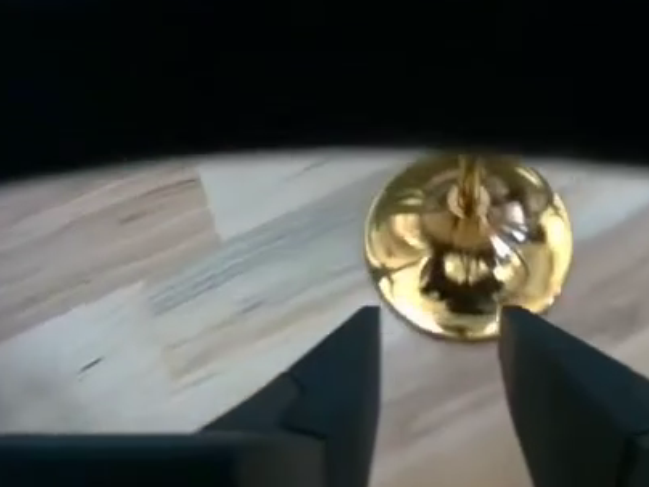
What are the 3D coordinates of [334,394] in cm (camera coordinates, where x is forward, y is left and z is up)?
(6.9, -0.2, -2.0)

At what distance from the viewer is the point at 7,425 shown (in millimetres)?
177

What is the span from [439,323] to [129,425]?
0.101m

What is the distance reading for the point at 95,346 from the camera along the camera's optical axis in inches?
7.18

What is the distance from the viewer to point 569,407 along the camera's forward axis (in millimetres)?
69

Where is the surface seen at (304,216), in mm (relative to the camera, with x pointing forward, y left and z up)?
(188, 7, 10)

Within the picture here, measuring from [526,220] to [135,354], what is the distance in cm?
13.7

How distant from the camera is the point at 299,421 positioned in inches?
2.44

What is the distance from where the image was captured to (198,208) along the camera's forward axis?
197 mm

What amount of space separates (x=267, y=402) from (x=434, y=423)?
100mm

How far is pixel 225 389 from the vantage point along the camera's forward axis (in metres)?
0.169

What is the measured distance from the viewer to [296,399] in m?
0.068

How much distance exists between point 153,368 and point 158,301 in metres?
0.023

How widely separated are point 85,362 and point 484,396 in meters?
0.128

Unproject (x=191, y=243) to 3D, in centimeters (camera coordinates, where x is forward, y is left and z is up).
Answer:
(19.2, 4.6, 0.0)

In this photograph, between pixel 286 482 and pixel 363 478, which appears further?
pixel 363 478

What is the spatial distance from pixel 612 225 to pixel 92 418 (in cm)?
18.2

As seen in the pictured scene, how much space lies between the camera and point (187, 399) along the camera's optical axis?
17.0 cm

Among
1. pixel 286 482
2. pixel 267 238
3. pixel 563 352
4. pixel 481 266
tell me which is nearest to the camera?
pixel 286 482

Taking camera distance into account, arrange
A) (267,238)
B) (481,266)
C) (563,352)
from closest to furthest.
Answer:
1. (563,352)
2. (481,266)
3. (267,238)

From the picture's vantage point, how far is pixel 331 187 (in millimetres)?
189

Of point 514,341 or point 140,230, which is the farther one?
point 140,230

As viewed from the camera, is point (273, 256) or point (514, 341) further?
point (273, 256)
